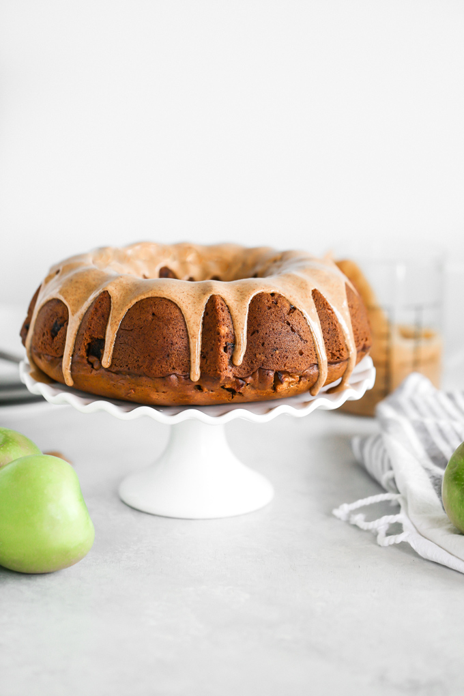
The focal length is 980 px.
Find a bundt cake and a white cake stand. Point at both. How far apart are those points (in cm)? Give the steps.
Bundt cake: pixel (196, 323), depth ~ 69.2 cm
White cake stand: pixel (200, 449), depth ~ 77.7 cm
Offset in the image plane ~ 9.8 cm
Depth offset = 77.7 - 69.2 = 8.5 cm
Total distance = sqrt(offset in the image plane**2 + depth offset**2) = sqrt(9.8**2 + 8.5**2) = 13.0 cm
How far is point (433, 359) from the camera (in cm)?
102.9
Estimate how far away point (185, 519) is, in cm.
75.1
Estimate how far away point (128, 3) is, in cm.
112.6
